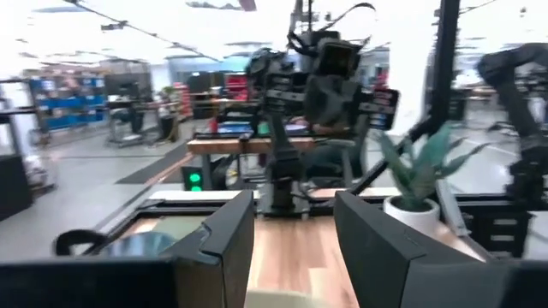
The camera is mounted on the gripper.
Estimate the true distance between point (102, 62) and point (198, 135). 4200 mm
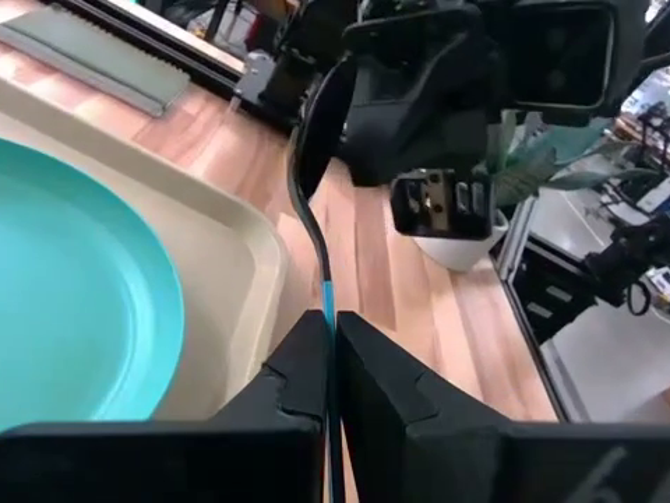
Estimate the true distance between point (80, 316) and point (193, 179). 166 mm
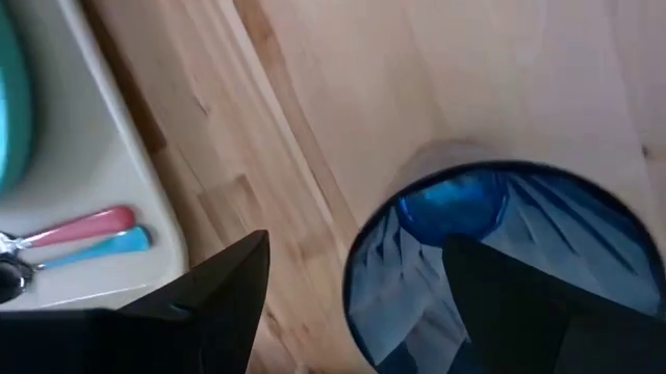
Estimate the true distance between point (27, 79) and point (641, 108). 387 mm
